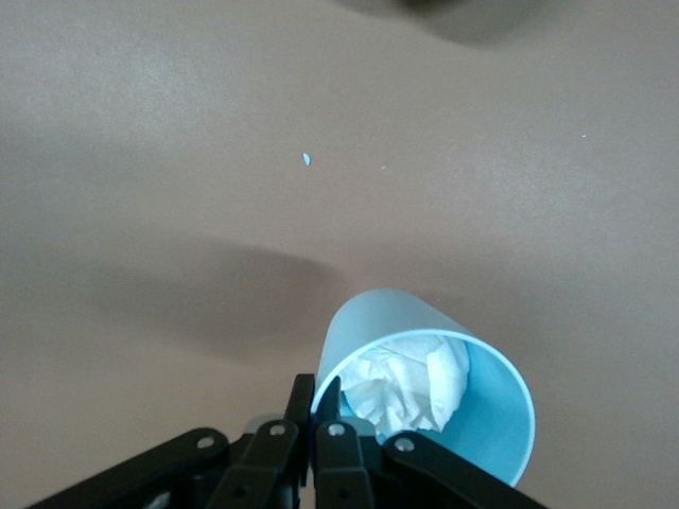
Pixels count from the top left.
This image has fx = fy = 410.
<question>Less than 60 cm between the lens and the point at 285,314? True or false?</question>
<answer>True.</answer>
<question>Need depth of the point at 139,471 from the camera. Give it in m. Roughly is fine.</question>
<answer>0.10 m from the camera.</answer>
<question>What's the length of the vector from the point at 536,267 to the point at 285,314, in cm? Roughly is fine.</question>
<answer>Around 18 cm, point to point.</answer>
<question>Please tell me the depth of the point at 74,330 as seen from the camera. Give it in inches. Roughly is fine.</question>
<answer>Roughly 11 in.</answer>
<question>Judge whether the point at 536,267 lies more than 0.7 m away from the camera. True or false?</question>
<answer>False.</answer>
